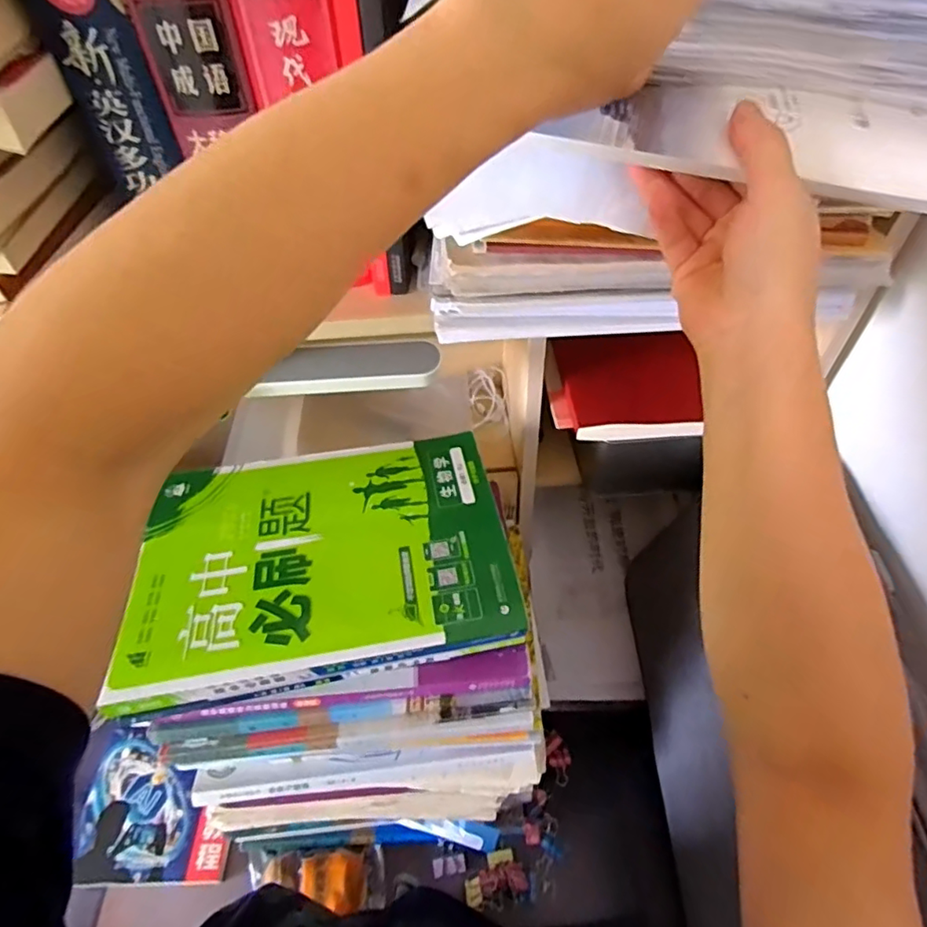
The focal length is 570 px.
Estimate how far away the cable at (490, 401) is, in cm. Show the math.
Edges: (484, 368), (490, 424)
Physical size ≈ 6.8 cm
Apparent size = √((490 − 484)² + (424 − 368)²) = 56 px
Distance from the camera = focal length × physical size ÷ apparent size = 570 × 6.8 ÷ 56 = 69.2 cm
